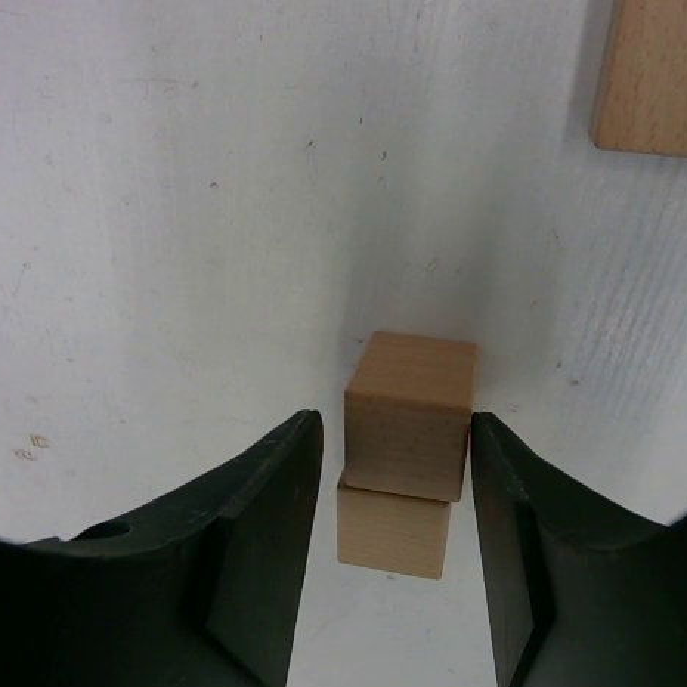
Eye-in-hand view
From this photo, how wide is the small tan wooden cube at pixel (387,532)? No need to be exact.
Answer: Something like 3 cm.
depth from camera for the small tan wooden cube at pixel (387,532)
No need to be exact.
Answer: The depth is 15 cm.
